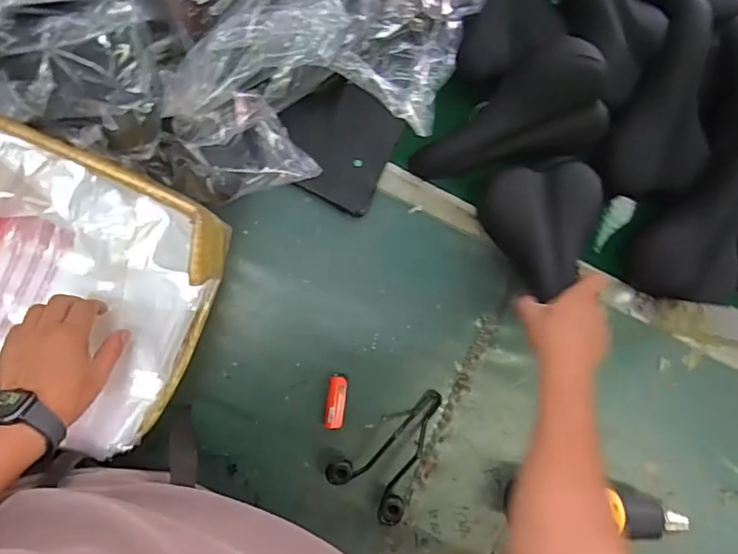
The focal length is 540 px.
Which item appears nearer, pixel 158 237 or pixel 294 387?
pixel 158 237

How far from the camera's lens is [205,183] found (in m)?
0.624

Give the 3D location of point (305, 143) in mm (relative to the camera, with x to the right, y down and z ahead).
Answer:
(-84, -175, 712)

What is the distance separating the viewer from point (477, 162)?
0.747m

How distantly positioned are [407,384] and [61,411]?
430mm

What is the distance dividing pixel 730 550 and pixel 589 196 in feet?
2.026

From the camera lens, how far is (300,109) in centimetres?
69.5

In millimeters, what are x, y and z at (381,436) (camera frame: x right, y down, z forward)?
(17, 223, 756)

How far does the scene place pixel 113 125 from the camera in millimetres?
524

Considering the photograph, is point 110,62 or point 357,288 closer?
point 110,62

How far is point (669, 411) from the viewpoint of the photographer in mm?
821

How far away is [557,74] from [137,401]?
0.647 m

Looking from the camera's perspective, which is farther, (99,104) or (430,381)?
(430,381)

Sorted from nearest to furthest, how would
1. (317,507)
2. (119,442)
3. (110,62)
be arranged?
(110,62) < (119,442) < (317,507)

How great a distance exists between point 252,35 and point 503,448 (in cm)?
62.5

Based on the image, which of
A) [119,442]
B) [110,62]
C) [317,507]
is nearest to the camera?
[110,62]

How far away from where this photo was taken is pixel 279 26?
0.541 metres

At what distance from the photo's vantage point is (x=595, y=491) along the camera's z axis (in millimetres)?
476

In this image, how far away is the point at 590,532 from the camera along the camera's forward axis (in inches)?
17.29

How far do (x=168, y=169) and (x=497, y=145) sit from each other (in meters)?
0.422

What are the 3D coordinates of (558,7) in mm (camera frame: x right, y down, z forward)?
(261, -370, 742)

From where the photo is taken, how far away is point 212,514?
0.423m

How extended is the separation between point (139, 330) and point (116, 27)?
333 mm
